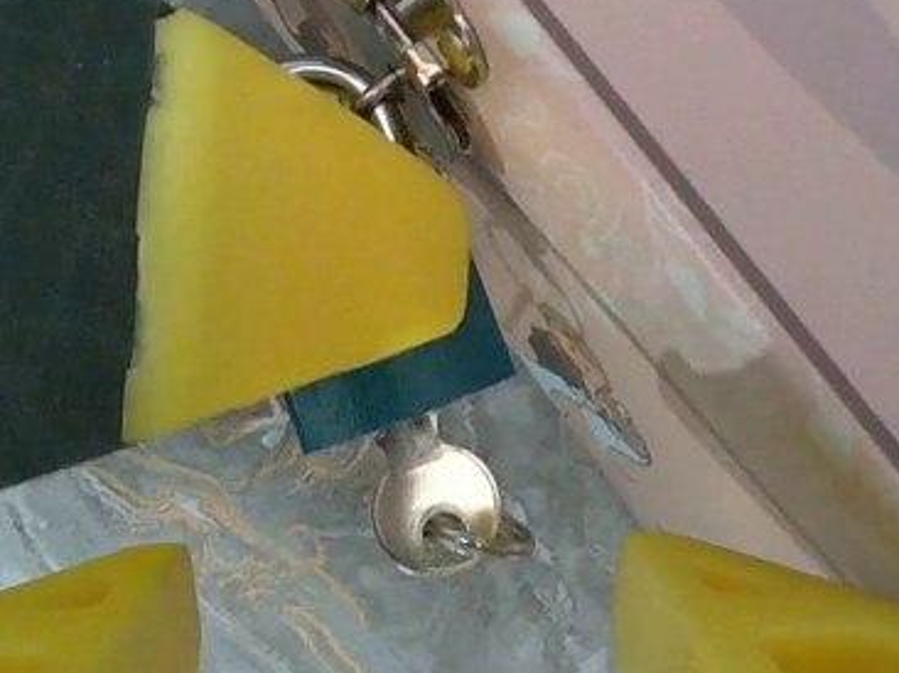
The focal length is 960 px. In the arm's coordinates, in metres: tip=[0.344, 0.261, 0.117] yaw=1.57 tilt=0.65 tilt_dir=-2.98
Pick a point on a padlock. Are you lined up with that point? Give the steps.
Padlock: at (399, 377)
Going straight down, the gripper lands at: (464, 500)
Error right in the image ≈ -0.001 m
Error up in the image ≈ 0.020 m
Image right, in the arm's axes = (cos(yaw), sin(yaw)) = (cos(1.57), sin(1.57)) = (0.001, 1.000)
Image up, in the arm's axes = (-sin(yaw), cos(yaw)) = (-1.000, 0.001)
Move = error right * image right + error up * image up = -0.001 * (0.001, 1.000) + 0.020 * (-1.000, 0.001) = (-0.020, -0.001) m
Target = tip + move = (0.344, 0.261) + (-0.020, -0.001) = (0.324, 0.260) m
Length of the move = sqrt((-0.020)^2 + (-0.001)^2) = 0.02002 m
Lined up (within 0.02 m)? 0.02002 >= 0.02, so no
